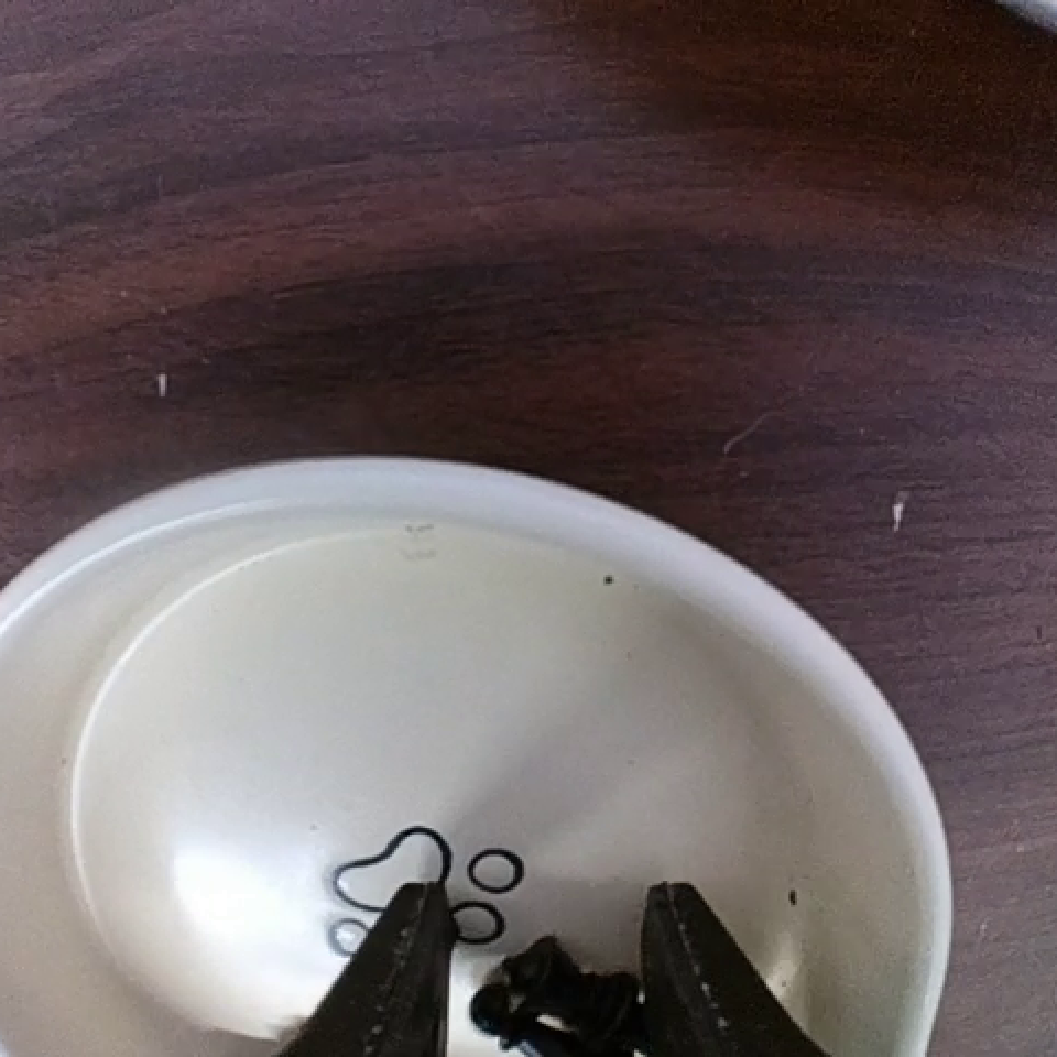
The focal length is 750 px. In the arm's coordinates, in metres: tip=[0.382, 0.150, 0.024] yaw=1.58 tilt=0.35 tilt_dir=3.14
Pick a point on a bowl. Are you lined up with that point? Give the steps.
Bowl: at (278, 670)
Where the gripper would land: (548, 897)
Error right in the picture ~ -0.035 m
Error up in the picture ~ 0.035 m
Picture right, in the arm's axes = (cos(yaw), sin(yaw)) = (cos(1.58), sin(1.58)) = (-0.009, 1.000)
Picture up, in the arm's axes = (-sin(yaw), cos(yaw)) = (-1.000, -0.009)
Move = error right * picture right + error up * picture up = -0.035 * (-0.009, 1.000) + 0.035 * (-1.000, -0.009) = (-0.035, -0.035) m
Goal = tip + move = (0.382, 0.150) + (-0.035, -0.035) = (0.347, 0.115) m
Distance to move = sqrt((-0.035)**2 + (-0.035)**2) = 0.049 m
Lined up (within 0.02 m)? 0.049 >= 0.02, so no
